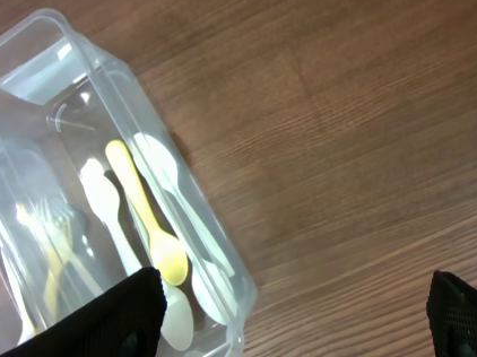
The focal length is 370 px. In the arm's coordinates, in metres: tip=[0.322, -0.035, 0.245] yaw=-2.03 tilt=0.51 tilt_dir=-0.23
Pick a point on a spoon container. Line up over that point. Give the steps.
Spoon container: pixel (5, 75)
Going straight down, the gripper lands at: (329, 207)
Gap right in the picture ≈ -0.289 m
Gap up in the picture ≈ 0.117 m
Picture right, in the arm's axes = (cos(yaw), sin(yaw)) = (cos(-2.03), sin(-2.03)) = (-0.443, -0.896)
Picture up, in the arm's axes = (-sin(yaw), cos(yaw)) = (0.896, -0.443)
Move = gap right × picture right + gap up × picture up = -0.289 × (-0.443, -0.896) + 0.117 × (0.896, -0.443) = (0.233, 0.207) m
New position = tip + move = (0.322, -0.035) + (0.233, 0.207) = (0.555, 0.172) m
Distance to move = √(0.233² + 0.207²) = 0.312 m
Lined up before the move (within 0.02 m)? 0.312 ≥ 0.02, so no
